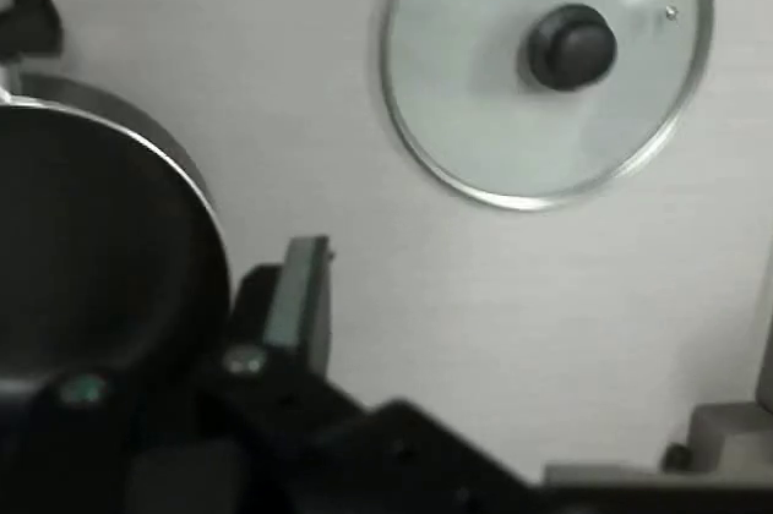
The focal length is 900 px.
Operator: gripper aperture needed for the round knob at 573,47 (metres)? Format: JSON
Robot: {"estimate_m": 0.059}
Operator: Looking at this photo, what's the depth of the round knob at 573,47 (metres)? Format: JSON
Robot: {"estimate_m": 0.592}
